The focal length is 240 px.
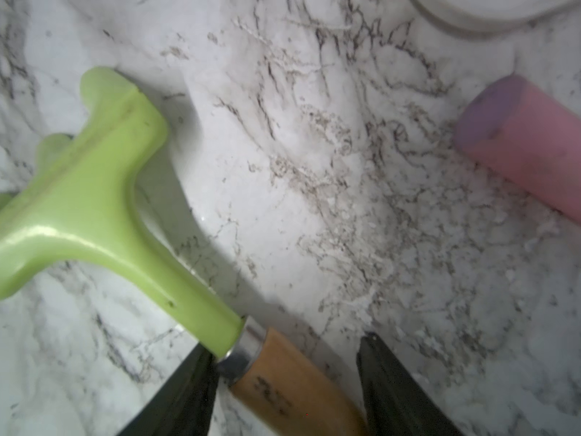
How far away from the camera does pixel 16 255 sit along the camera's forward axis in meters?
0.07

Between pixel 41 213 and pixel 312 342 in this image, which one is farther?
pixel 312 342

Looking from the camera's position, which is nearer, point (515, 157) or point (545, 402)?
point (515, 157)

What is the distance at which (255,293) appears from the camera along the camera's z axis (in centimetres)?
9.5

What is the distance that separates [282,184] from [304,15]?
0.196 feet

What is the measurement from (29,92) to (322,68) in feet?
0.35

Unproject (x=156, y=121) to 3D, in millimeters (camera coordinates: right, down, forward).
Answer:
(-41, -27, 73)

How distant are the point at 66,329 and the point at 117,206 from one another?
60 millimetres

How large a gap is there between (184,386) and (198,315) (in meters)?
0.02

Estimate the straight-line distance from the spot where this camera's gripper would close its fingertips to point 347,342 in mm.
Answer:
22

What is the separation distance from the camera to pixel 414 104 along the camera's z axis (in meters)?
0.09

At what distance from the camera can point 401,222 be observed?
0.318ft

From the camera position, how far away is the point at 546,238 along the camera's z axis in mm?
100

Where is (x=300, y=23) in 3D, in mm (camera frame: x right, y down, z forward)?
(4, -69, 90)

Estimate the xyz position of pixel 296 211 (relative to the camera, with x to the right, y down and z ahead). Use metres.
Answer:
(0.002, -0.002, 0.094)

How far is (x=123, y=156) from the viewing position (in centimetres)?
7.1

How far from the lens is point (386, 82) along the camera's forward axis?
3.67 inches

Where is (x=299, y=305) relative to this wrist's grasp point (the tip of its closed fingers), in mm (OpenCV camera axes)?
(3, -16, 0)

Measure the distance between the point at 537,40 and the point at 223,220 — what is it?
138 millimetres

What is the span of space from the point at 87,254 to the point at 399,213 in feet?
0.34

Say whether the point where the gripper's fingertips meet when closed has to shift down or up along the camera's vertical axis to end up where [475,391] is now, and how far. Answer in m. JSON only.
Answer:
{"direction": "down", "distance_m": 0.019}

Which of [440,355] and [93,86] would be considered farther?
[440,355]

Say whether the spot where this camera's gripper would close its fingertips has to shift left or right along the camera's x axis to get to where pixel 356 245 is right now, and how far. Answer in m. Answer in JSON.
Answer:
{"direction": "right", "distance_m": 0.025}

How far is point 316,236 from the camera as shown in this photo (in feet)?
0.31

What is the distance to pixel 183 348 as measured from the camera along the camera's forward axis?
9.5 centimetres
